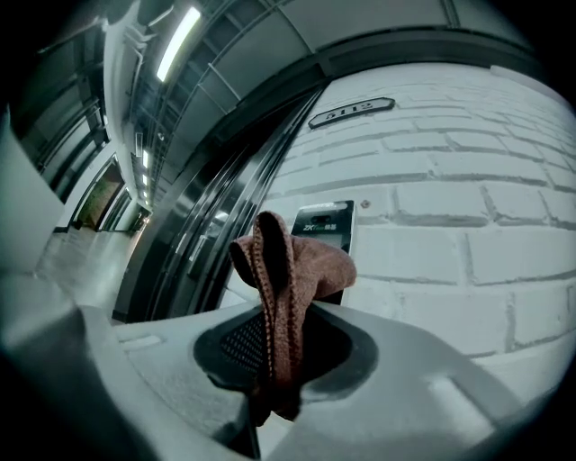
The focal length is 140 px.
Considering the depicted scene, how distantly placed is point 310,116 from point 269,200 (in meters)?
0.45

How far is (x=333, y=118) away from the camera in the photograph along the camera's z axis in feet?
1.03

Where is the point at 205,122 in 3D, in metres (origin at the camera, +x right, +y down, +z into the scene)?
(-1.279, -1.656, 1.569)

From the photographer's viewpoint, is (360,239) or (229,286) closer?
(360,239)

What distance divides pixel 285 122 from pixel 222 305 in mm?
592

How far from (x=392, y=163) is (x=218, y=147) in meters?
2.88

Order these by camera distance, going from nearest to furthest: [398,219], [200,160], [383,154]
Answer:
[398,219], [383,154], [200,160]

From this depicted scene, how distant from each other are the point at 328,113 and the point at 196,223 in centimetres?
109.5

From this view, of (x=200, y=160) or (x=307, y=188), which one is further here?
(x=200, y=160)

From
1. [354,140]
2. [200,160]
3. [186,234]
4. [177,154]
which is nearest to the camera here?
[354,140]

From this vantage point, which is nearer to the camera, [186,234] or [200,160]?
[186,234]

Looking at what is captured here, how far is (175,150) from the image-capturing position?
2201mm

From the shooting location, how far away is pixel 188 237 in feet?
2.97

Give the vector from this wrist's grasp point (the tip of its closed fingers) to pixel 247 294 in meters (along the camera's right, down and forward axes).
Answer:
(-0.052, 0.041, 0.075)

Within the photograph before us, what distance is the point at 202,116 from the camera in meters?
1.48

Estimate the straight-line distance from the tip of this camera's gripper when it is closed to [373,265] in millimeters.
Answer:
93

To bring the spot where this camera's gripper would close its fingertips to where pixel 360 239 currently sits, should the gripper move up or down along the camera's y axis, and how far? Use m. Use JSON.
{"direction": "up", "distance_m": 0.043}

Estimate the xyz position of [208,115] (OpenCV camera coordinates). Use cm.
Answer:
(-118.0, -167.2, 146.9)

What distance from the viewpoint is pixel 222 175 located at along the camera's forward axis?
1.25m

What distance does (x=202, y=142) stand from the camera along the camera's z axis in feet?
6.53

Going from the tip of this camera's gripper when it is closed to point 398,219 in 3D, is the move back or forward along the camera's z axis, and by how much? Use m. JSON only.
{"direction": "forward", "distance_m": 0.019}

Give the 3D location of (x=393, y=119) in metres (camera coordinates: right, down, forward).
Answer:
(0.231, -0.244, 0.205)

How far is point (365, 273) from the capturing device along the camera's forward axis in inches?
4.74

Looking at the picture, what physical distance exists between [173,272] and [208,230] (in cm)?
42.4

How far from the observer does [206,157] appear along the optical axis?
202.9 cm

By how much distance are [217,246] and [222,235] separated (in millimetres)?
21

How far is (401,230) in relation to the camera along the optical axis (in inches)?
4.66
